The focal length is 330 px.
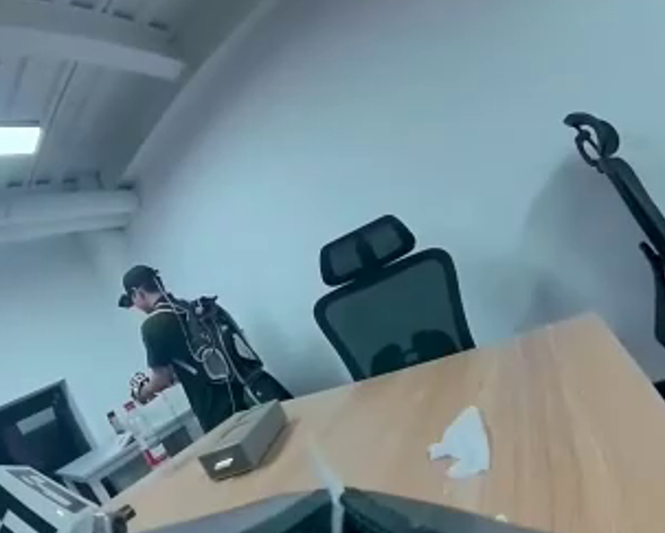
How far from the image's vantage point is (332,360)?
182.5 cm

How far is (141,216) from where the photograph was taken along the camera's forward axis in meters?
2.58

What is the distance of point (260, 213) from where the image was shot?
76.72 inches

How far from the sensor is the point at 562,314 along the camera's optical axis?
123.5 centimetres

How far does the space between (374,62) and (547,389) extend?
159.3 centimetres

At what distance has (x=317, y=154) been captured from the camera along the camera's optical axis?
1717 millimetres

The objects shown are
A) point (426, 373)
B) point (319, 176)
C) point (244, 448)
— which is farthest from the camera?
point (319, 176)

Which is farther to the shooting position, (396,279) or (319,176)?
(319,176)

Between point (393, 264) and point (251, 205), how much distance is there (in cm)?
110.6

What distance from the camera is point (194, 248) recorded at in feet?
7.50

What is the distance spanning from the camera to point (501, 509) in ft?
0.76

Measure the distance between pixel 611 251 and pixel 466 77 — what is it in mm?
936

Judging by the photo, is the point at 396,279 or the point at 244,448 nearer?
the point at 244,448

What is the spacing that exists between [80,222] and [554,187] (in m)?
3.15

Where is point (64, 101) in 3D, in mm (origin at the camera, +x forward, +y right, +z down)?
(1895, -1828, -1222)

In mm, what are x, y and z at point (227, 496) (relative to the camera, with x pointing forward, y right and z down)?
(492, -196, 409)

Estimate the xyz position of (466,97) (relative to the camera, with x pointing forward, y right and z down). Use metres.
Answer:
(1.340, 0.563, -0.743)

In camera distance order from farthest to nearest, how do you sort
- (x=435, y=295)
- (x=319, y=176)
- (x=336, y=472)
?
(x=319, y=176)
(x=435, y=295)
(x=336, y=472)

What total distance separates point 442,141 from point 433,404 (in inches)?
48.38

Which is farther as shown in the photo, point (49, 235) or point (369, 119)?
point (49, 235)

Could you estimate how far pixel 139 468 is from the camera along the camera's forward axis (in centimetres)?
148.0

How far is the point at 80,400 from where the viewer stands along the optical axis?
85.15 inches

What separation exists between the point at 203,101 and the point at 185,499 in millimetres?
2249
